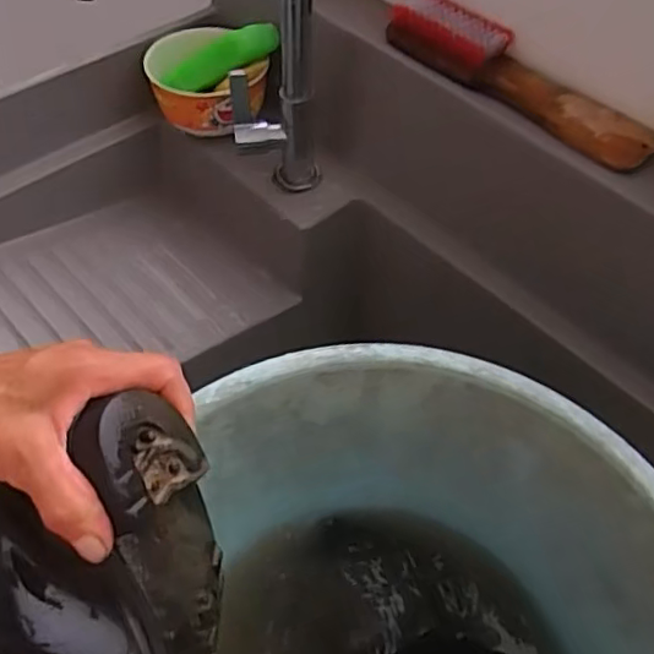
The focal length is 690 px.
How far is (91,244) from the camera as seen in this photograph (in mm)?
642

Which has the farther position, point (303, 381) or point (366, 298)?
point (366, 298)

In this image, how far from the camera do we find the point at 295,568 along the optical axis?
51.5cm

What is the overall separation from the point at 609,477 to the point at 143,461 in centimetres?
24.9

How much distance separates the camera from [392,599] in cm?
50.6

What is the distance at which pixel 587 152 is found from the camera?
0.455 m

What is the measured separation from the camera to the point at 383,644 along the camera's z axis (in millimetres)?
492

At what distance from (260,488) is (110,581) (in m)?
0.173

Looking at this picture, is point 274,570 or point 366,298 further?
point 366,298

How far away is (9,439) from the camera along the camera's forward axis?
29.4cm

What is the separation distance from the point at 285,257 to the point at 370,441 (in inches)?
8.62

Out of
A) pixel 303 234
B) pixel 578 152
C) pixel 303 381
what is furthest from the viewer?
pixel 303 234

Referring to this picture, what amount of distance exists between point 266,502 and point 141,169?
0.366 m

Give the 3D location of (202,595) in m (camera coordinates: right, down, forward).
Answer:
(-0.060, 0.130, 0.343)

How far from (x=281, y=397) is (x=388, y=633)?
205 millimetres

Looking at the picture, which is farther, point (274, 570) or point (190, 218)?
point (190, 218)

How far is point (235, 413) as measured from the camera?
0.407m

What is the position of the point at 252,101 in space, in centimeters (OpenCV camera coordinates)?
(-6.8, -20.7, 62.6)

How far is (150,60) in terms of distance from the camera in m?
0.631

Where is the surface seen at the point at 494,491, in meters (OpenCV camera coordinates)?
(0.113, 0.111, 0.468)

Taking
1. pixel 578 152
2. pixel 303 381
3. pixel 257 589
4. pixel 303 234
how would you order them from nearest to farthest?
pixel 303 381 < pixel 578 152 < pixel 257 589 < pixel 303 234

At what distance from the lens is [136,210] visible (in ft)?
2.202

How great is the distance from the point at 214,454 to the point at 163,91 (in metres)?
0.343
